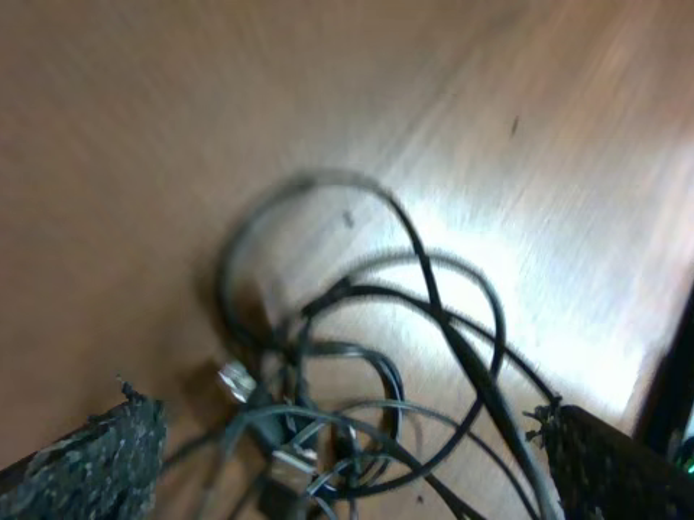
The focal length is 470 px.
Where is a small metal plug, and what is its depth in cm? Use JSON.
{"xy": [237, 379], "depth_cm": 18.6}
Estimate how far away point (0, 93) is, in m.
0.14
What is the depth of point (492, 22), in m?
0.26
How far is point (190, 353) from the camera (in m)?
0.17
